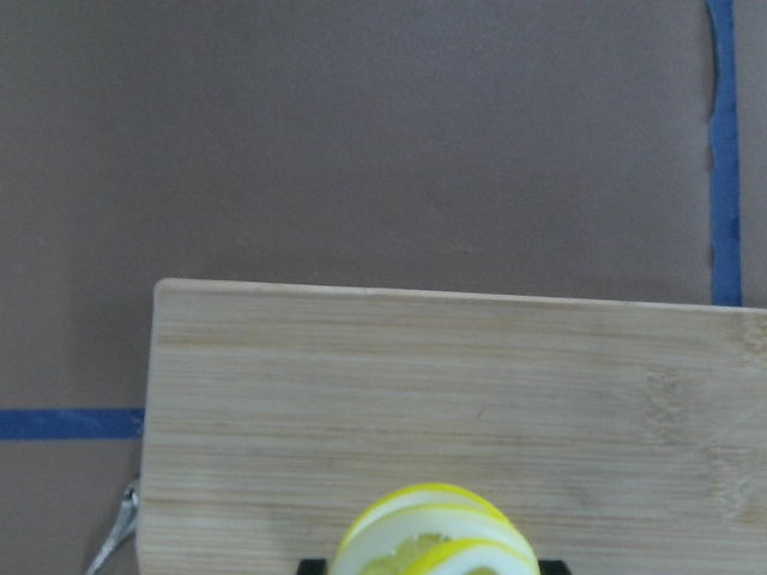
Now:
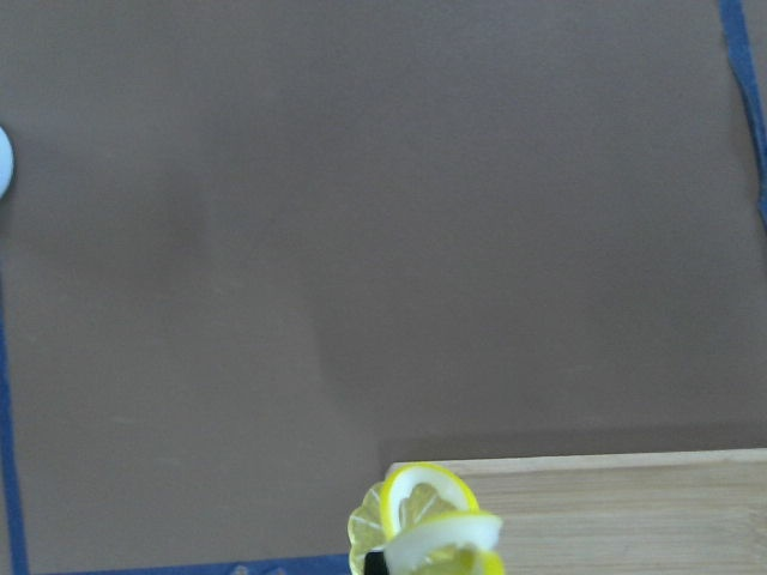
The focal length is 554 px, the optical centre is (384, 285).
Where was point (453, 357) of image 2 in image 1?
[285, 142]
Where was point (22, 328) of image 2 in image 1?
out of view
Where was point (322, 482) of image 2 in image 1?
[64, 299]
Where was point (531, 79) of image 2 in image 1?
out of view
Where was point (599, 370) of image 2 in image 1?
[480, 184]
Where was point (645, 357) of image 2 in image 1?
[541, 173]
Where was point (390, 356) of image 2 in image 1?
[194, 129]
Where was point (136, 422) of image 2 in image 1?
out of view
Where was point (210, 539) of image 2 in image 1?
out of view
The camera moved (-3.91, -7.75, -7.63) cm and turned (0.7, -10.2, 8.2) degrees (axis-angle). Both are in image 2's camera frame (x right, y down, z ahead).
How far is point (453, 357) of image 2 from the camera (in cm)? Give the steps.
Match in image 1: (285, 142)
Lens distortion: small
With the camera's turn undone = (285, 142) rotated by (-0.7, 10.2, -8.2) degrees = (366, 160)
Shift in y = 160 - 357 = -197 px
Pixels from centre = 160 - 285 = -125 px
Depth = (focal length * move down - pixels from centre * move ahead) / shift = (554 * (-7.75) - (-125) * (-7.63)) / (-197) = (-4293.5 - 953.75) / (-197) = -5247.25 / (-197) = 26.6 cm
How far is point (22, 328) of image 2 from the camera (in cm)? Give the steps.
Match in image 1: out of view, so can't triangulate
Depth by eye ≈ 30.7 cm
